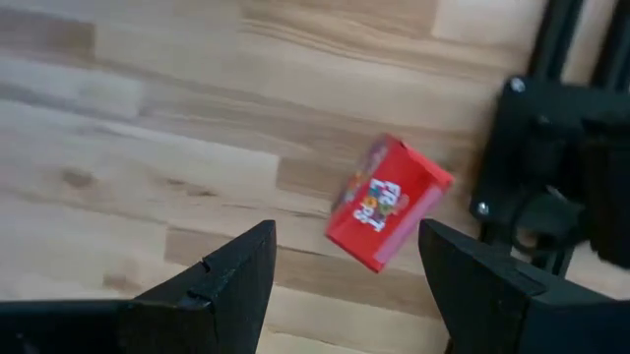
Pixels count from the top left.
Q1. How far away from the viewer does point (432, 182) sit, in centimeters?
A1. The depth is 17.7 cm.

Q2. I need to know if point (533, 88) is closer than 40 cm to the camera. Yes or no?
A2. yes

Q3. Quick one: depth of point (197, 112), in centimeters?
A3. Estimated at 30.7 cm.

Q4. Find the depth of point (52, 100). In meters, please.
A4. It's roughly 0.316 m from the lens.

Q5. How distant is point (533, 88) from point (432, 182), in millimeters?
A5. Close to 156 mm.

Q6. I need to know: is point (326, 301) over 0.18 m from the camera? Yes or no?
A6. yes

